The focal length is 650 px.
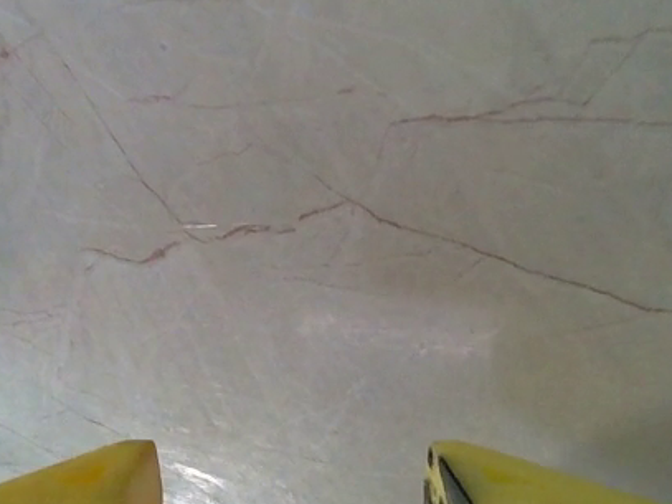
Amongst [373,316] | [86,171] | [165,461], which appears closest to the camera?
[373,316]

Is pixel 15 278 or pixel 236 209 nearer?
pixel 236 209

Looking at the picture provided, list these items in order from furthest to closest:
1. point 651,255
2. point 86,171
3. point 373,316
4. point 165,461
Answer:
point 165,461
point 86,171
point 373,316
point 651,255

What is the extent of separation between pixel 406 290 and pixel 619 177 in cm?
3.5

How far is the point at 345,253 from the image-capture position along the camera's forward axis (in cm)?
10.8

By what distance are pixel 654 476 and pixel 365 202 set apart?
57 millimetres

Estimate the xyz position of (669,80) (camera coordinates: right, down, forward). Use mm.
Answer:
(39, -20, 78)

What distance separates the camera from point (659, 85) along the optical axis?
7.8 centimetres

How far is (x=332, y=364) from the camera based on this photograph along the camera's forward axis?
11.8 cm

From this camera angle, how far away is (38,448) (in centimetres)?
18.3

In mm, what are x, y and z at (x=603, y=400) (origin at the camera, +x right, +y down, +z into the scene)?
(38, 21, 96)

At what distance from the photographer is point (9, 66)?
13.0 centimetres

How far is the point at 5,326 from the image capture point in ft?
0.55

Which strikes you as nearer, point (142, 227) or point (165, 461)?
point (142, 227)

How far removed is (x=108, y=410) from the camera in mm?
158

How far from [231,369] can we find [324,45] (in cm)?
6.8

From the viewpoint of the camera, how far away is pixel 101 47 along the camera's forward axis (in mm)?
116

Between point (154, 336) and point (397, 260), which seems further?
point (154, 336)

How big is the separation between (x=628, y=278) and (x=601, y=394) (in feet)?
0.06

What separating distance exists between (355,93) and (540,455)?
0.205 feet

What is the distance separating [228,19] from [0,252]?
0.309 feet

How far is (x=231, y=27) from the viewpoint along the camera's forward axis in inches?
4.01

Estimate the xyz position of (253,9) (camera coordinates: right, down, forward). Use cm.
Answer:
(-1.3, -3.8, 9.9)
